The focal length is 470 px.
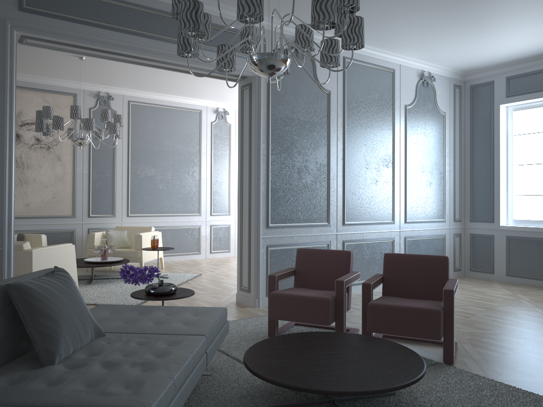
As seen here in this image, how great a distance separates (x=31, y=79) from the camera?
6.61 meters

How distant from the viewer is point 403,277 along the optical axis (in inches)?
132

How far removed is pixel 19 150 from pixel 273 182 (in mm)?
4067

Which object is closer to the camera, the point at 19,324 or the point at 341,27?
the point at 19,324

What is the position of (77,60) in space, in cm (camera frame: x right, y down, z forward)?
(-241, -168, 584)

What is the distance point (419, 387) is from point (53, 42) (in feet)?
11.1

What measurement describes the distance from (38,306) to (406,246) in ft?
15.1

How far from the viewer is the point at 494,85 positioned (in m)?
6.08

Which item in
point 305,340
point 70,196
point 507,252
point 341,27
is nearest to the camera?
point 341,27

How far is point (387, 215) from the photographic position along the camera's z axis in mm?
5502

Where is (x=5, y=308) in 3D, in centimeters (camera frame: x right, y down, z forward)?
(-104, 44, 183)

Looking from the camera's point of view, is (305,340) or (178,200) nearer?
(305,340)

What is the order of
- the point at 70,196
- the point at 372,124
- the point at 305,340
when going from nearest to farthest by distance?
1. the point at 305,340
2. the point at 372,124
3. the point at 70,196

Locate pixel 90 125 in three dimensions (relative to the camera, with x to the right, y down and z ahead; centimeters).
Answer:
(-203, -79, 530)

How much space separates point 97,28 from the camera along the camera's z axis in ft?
11.8

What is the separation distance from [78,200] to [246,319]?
4.16m

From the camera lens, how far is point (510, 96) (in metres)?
5.90

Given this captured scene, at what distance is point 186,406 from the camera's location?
7.42ft

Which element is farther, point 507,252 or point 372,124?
point 507,252

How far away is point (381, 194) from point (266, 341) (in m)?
3.25

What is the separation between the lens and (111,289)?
17.2 ft

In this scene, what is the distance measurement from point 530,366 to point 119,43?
3.66m

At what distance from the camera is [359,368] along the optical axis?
7.07 feet
